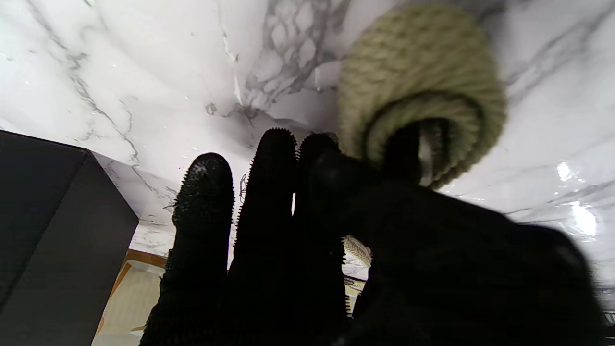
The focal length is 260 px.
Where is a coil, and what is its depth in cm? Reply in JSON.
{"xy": [423, 92], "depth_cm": 8.1}
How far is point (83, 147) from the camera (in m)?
0.15
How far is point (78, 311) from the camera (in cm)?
18.6
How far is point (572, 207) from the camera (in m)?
0.17
